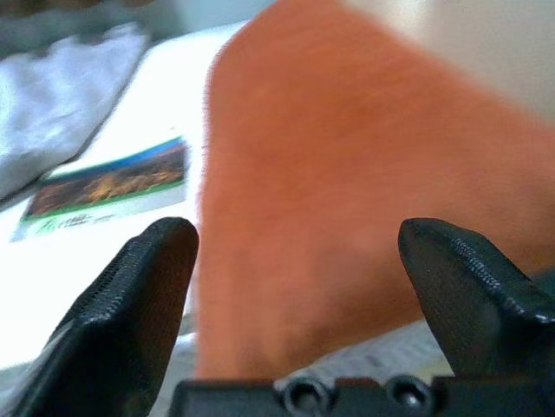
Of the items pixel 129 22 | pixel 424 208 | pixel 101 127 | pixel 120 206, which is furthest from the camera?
pixel 129 22

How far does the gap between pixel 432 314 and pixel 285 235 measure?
128 mm

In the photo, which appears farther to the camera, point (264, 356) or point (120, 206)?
point (120, 206)

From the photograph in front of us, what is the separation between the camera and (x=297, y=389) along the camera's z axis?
0.181 feet

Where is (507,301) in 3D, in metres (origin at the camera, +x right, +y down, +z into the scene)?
(0.040, 0.016, 0.061)

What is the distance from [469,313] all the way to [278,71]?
0.906ft

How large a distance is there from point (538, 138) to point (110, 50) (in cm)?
92.8

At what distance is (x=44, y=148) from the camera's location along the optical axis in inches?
18.89

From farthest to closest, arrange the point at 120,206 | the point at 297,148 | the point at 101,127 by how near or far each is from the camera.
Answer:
the point at 101,127
the point at 120,206
the point at 297,148

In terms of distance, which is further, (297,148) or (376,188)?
(297,148)

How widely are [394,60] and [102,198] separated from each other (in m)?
0.353

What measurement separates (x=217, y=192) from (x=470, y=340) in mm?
230

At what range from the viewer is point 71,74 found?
78.2 cm

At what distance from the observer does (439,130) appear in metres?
0.193

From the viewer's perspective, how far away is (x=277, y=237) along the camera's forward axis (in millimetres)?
212

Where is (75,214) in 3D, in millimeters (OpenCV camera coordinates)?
(-235, 10, 408)

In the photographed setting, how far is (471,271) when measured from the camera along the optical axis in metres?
0.069

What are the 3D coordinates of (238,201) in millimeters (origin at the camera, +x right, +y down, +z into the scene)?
(-29, -3, 253)

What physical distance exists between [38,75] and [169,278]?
0.945 meters

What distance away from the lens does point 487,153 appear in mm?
178

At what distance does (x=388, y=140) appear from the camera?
0.664 feet

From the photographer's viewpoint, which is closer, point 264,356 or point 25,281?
point 264,356

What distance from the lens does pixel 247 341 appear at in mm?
205
